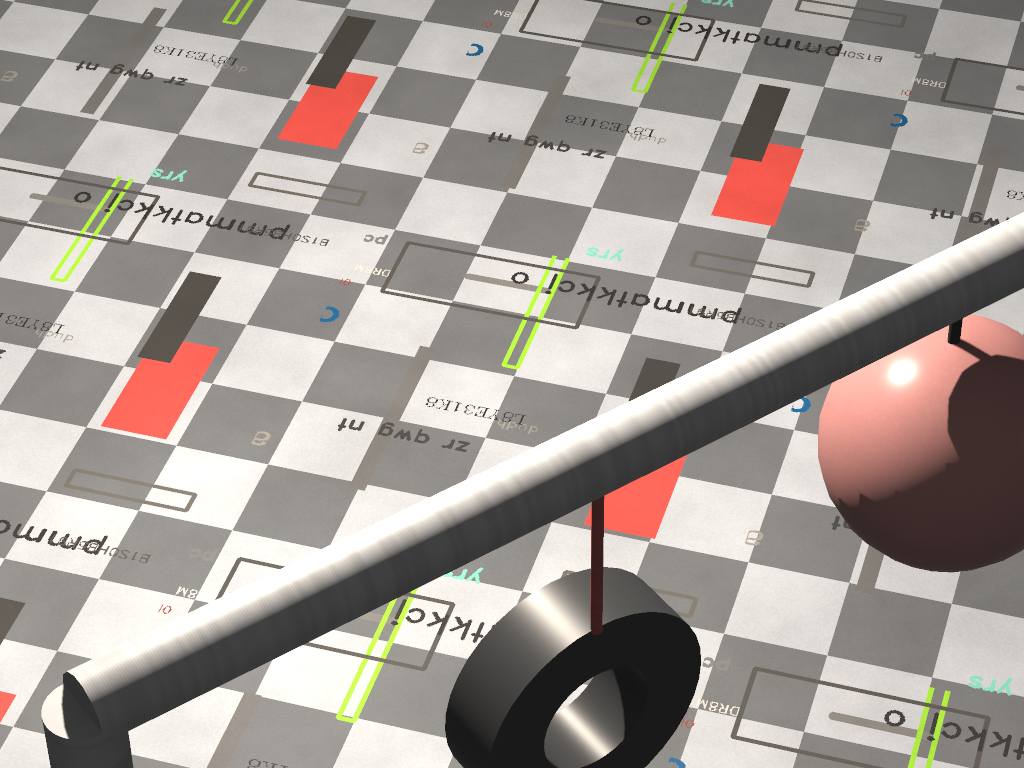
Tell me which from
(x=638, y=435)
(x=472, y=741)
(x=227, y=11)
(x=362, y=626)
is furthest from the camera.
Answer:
(x=227, y=11)

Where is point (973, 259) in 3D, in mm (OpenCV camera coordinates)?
(112, -30, 697)

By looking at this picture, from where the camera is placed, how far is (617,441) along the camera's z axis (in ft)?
2.13

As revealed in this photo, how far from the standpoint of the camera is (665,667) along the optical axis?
0.72 m

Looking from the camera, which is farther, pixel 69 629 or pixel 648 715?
pixel 69 629

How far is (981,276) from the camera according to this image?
0.70 m

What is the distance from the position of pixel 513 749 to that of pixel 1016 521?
0.14 meters

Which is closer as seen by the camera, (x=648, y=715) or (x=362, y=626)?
(x=648, y=715)

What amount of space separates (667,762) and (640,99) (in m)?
0.35

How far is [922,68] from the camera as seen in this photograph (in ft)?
3.84

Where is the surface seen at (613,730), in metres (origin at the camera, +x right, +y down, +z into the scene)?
(0.026, 0.088, 0.731)

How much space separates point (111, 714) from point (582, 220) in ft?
1.74

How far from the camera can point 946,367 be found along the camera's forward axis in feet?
2.33

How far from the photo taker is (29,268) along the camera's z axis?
3.539 ft

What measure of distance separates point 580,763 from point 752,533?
25.4 cm

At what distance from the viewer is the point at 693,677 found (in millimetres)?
732

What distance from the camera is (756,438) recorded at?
100.3 cm

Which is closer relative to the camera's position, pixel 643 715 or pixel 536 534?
pixel 643 715

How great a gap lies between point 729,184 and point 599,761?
1.399 ft

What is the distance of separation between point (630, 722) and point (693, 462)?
10.75 inches

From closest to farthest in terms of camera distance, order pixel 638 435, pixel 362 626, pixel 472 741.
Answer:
pixel 638 435 → pixel 472 741 → pixel 362 626

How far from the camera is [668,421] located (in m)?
0.66

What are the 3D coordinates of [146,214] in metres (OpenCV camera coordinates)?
(-0.140, -0.065, 1.103)
